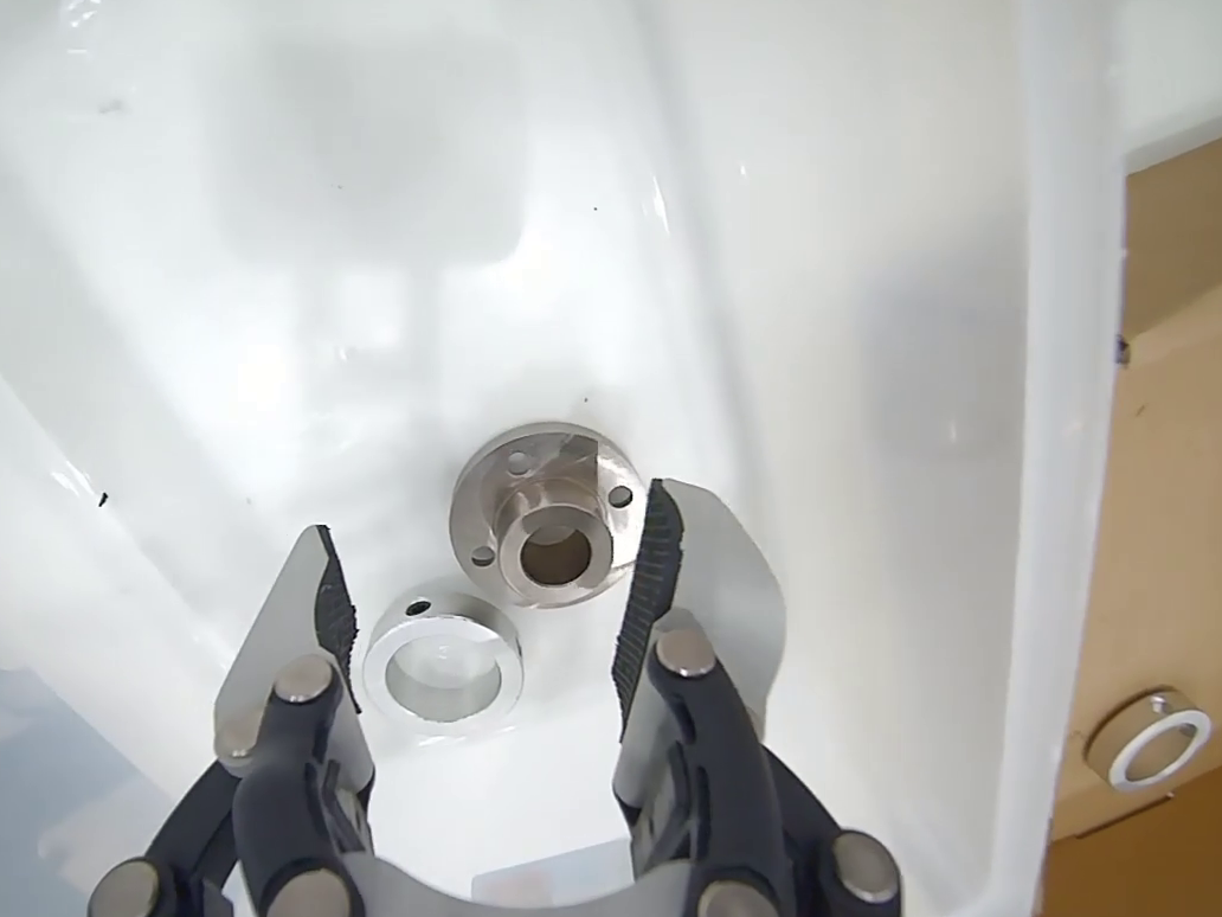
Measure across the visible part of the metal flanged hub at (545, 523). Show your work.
Actual size ≈ 4.9 cm
Endpoints: (528, 604), (566, 425)
Size in pixels = √((566 − 528)² + (604 − 425)²) = 183 px
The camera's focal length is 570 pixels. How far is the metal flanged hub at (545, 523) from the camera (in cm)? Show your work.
Distance from the camera = focal length × actual size ÷ size in pixels = 570 × 4.9 ÷ 183 = 15.3 cm
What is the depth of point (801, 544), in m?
0.175
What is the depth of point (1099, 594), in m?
0.189
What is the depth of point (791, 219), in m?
0.131
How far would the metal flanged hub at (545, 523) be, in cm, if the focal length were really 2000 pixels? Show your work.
Distance from the camera = focal length × actual size ÷ size in pixels = 2000 × 4.9 ÷ 183 = 53.6 cm
